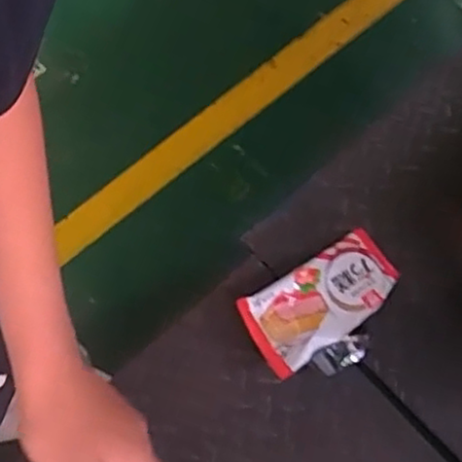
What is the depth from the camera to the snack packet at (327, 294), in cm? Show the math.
Edges: (260, 353), (398, 271)
True size parallel to the image plane ≈ 17.8 cm
Size in pixels = sqrt((398 - 260)^2 + (353 - 271)^2) = 161 px
Focal length ≈ 680 px
Distance = focal length * true size / size in pixels = 680 * 17.8 / 161 = 75.2 cm
